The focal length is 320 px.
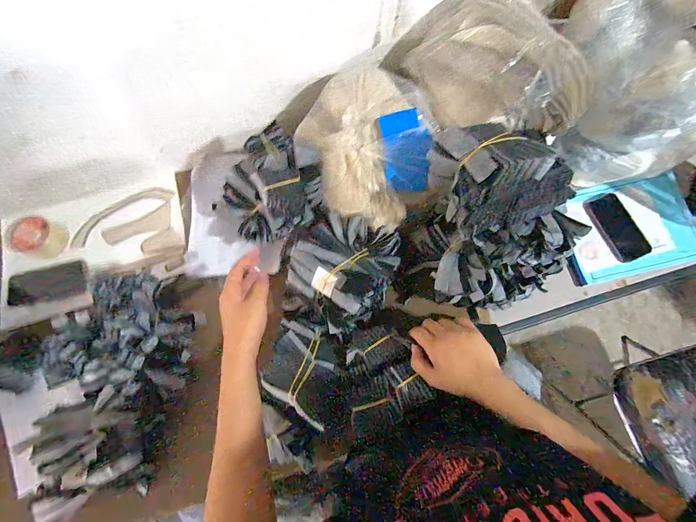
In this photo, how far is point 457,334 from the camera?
47.8cm

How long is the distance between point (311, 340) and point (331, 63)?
0.55m

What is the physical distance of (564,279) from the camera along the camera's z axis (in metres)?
0.69

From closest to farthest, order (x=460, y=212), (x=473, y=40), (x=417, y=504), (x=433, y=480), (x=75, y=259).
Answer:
1. (x=417, y=504)
2. (x=433, y=480)
3. (x=460, y=212)
4. (x=473, y=40)
5. (x=75, y=259)

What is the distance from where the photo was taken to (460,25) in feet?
1.81

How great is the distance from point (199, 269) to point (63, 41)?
46.7cm

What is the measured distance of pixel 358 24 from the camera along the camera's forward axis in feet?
1.97

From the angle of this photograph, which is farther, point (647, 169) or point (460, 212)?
point (647, 169)

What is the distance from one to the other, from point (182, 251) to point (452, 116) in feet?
2.12

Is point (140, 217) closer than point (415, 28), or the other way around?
point (415, 28)

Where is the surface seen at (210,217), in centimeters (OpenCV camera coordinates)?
(-31.7, -10.0, 74.3)

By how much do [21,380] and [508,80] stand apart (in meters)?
1.09

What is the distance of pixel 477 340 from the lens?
1.534 ft

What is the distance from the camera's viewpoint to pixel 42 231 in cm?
75.0

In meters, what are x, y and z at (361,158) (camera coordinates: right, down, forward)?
(0.024, -0.182, 0.576)

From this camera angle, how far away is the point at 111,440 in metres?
0.58

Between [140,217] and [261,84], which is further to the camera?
[140,217]

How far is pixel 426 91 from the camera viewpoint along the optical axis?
61.7cm

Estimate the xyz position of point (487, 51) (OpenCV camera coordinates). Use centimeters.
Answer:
(23.9, -35.9, 55.3)

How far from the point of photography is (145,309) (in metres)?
0.53

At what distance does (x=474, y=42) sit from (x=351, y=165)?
0.29 meters

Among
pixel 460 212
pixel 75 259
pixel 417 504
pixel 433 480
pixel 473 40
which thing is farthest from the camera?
pixel 75 259

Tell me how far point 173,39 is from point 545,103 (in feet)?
2.27
